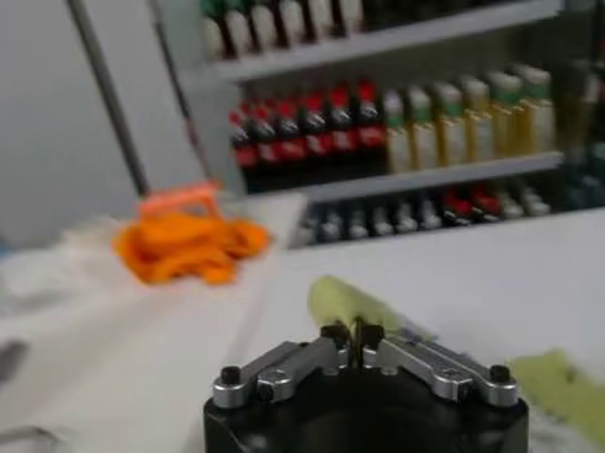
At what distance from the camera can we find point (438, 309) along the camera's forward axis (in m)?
0.444

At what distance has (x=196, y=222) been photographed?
2.342 ft

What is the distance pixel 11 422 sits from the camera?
0.437 metres

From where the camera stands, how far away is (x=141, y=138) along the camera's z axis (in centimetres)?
176.7

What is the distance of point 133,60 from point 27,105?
516mm

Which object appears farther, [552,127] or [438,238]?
[552,127]

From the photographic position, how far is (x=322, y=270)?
22.84 inches

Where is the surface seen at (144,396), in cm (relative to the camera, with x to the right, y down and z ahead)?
(-16.3, 17.7, 42.7)

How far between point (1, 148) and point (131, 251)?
5.261ft

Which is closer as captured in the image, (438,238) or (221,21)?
(438,238)

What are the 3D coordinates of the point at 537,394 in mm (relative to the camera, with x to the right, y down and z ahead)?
(193, 137, 317)

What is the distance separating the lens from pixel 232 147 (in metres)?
1.248

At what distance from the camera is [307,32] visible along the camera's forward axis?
40.74 inches

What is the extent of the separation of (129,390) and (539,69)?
1.177 metres

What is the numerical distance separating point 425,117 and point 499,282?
68.0 centimetres

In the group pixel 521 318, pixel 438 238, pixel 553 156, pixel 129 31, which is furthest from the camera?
pixel 129 31

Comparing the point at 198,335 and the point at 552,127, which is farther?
the point at 552,127

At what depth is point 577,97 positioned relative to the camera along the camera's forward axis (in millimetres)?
891

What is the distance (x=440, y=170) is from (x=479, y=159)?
0.352 ft

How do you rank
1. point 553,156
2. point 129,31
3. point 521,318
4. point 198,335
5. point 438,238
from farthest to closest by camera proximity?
point 129,31 > point 553,156 > point 438,238 > point 198,335 > point 521,318

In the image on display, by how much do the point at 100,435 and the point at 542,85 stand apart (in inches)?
43.92

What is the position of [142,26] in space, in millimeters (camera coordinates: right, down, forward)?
(-612, -767, 1600)

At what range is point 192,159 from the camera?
5.788ft
